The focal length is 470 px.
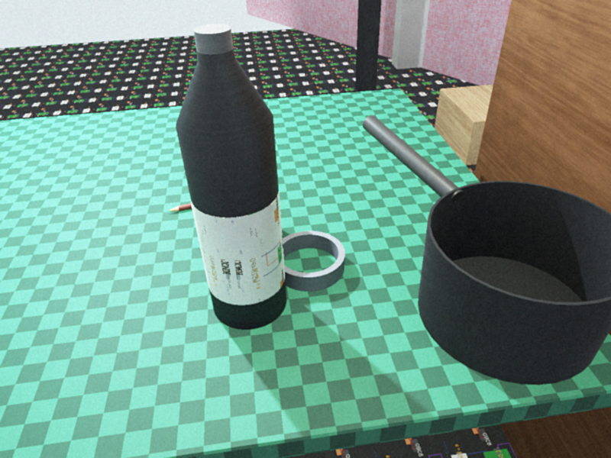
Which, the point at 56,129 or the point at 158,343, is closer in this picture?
the point at 158,343

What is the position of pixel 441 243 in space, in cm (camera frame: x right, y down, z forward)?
(16.6, 1.8, 57.6)

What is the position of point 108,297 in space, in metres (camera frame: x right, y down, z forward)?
(-0.242, 0.084, 0.580)

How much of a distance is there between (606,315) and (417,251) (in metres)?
0.252

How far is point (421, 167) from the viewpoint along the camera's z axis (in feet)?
1.873

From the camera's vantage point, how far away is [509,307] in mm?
413

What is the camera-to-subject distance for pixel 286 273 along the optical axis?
1.882ft

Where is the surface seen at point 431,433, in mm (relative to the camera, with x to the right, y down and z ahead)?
(122, 196, 455)

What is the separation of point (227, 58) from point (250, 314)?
0.882ft

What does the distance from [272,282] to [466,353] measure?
21.1cm

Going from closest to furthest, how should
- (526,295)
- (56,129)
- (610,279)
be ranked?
(610,279)
(526,295)
(56,129)

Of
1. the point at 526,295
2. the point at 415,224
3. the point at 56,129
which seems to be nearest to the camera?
the point at 526,295

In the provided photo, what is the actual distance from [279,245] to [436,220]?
18.2cm

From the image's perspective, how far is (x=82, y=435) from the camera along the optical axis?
43.6 centimetres

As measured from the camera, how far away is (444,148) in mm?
865

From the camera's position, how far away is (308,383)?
47.4 centimetres

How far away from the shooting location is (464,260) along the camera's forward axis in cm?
61.0

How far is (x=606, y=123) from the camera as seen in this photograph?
2.627 feet

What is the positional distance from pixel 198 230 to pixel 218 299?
88mm

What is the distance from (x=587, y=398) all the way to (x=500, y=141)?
0.808m

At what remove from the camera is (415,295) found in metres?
0.569

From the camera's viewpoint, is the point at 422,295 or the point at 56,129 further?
the point at 56,129
